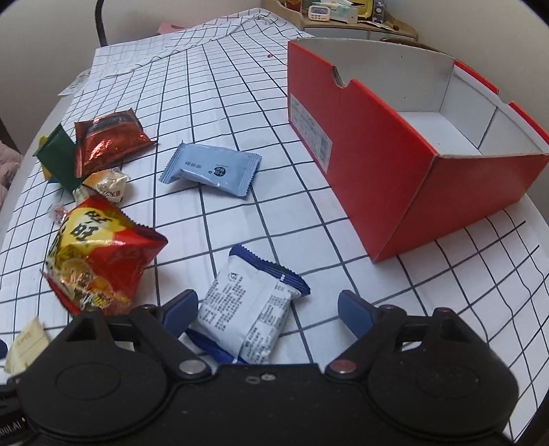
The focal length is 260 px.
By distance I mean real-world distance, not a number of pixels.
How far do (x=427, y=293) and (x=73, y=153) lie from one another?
0.389m

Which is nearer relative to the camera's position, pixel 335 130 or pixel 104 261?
pixel 104 261

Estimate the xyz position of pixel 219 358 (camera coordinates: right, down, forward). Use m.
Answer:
(-0.032, 0.077, 0.145)

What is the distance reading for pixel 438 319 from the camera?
0.243 feet

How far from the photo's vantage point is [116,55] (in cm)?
56.4

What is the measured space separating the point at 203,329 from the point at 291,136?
0.229 metres

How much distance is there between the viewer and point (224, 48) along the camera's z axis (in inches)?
20.84

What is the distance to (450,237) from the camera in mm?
198

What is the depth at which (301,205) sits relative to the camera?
22.3 cm

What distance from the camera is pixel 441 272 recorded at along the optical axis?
0.181m

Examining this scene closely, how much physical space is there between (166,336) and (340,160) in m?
0.182

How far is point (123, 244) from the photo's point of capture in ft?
0.462

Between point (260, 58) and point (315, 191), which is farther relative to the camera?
point (260, 58)

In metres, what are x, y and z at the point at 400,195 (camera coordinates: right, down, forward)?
(0.076, -0.023, 0.134)

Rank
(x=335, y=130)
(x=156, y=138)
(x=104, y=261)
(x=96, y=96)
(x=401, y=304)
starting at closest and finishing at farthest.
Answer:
(x=104, y=261), (x=401, y=304), (x=335, y=130), (x=156, y=138), (x=96, y=96)

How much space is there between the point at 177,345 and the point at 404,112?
408mm

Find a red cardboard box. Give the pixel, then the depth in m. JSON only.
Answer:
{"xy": [377, 154], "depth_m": 0.145}

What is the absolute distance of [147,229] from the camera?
146mm

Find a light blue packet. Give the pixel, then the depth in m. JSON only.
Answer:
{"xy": [213, 170], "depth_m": 0.228}
